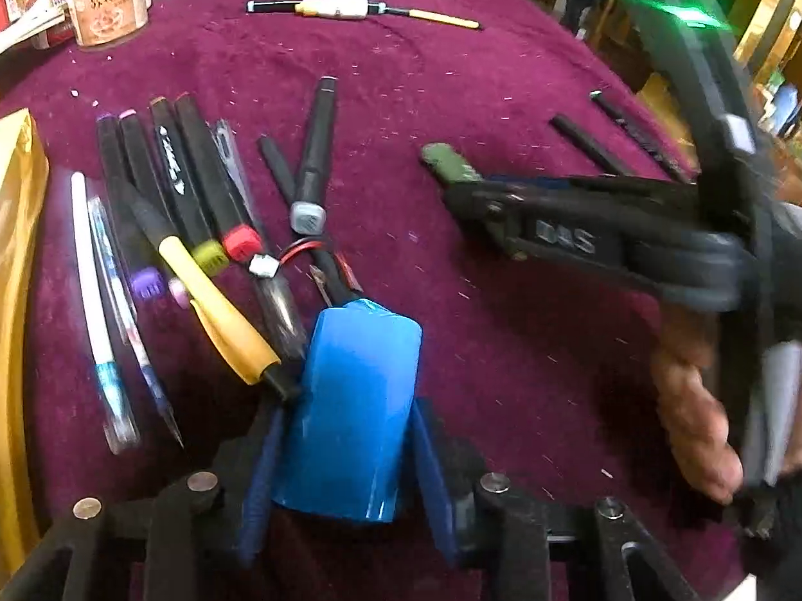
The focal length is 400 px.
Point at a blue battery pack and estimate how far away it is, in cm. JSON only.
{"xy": [339, 467], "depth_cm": 9.9}
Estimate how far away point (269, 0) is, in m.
0.317
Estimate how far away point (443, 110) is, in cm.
24.8
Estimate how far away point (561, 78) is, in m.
0.333
